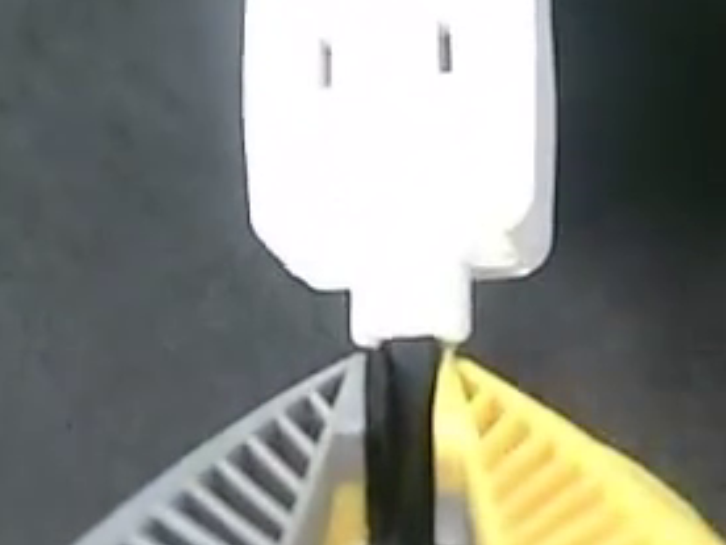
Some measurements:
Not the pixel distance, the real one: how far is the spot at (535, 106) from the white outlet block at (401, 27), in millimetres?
16 millimetres
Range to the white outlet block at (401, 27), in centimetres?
11.8 centimetres
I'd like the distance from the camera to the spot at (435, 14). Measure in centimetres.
11.7 centimetres
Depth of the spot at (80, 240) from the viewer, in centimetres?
17.3 centimetres
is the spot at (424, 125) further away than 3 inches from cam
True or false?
true
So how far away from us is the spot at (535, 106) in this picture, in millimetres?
115 millimetres
